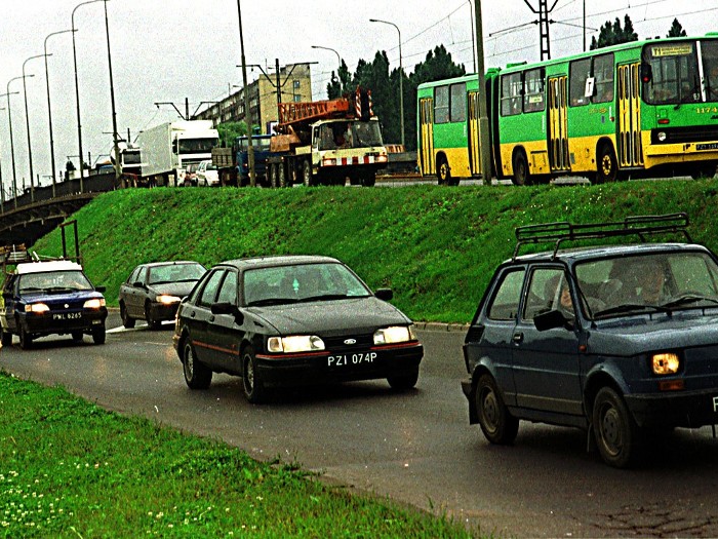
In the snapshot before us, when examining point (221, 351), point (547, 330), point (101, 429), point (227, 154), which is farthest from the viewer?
point (227, 154)

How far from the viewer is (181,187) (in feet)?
233

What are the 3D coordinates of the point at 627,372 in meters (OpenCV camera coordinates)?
(1.65, 0.63, 8.97)

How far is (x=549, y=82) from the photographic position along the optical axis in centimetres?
3587

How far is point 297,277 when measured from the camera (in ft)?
52.6

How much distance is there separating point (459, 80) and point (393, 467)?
1263 inches

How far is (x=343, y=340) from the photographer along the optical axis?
14517 mm

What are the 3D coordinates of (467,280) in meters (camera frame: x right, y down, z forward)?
(2.29, 0.24, 30.88)

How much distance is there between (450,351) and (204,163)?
59568 mm

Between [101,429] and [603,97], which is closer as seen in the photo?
[101,429]

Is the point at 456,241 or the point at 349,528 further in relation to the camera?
the point at 456,241

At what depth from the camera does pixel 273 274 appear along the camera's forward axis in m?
16.0

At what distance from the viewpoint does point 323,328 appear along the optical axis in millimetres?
14526

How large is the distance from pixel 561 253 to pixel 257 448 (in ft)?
9.76

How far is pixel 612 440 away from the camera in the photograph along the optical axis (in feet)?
30.4

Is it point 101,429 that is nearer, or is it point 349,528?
point 349,528

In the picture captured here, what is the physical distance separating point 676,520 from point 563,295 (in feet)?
9.23

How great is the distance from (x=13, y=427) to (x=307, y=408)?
2837 millimetres

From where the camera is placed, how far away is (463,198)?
122ft

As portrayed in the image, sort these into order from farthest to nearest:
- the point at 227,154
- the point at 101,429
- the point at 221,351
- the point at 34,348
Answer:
the point at 227,154
the point at 34,348
the point at 221,351
the point at 101,429

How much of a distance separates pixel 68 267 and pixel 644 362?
893 inches

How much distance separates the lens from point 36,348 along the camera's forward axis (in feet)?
96.2

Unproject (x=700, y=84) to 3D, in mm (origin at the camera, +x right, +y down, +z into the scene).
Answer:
(7267, -3934, 31106)
